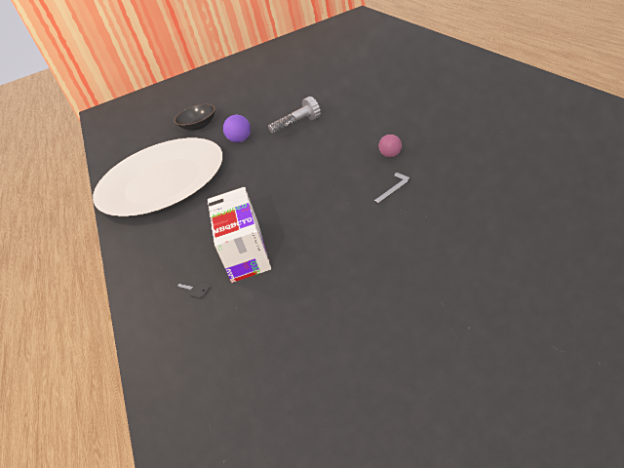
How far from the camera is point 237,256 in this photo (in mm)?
704

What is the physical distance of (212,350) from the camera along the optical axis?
64.1 centimetres

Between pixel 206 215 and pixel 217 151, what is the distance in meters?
0.19

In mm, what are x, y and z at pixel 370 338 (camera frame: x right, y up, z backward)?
(70, -126, -601)

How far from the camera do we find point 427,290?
640mm

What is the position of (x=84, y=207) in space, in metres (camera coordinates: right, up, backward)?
(-1.173, 0.138, -2.584)

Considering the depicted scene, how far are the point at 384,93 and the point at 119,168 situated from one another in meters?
0.59

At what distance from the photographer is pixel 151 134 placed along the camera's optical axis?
119.1 cm

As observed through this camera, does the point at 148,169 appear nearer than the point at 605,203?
No

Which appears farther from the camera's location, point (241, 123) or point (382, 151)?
point (241, 123)

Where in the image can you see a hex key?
(395, 187)

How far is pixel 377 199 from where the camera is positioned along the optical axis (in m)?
0.80

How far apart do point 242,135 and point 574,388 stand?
2.480 ft

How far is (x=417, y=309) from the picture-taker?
619 millimetres

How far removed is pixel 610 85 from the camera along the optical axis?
93.42 inches

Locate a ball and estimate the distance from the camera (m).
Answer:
(236,128), 1.020 m

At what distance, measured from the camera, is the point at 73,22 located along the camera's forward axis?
4.254 ft

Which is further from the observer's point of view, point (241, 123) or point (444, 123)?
point (241, 123)

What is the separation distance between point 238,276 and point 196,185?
11.07 inches

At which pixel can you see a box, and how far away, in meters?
(238, 235), 0.688 meters
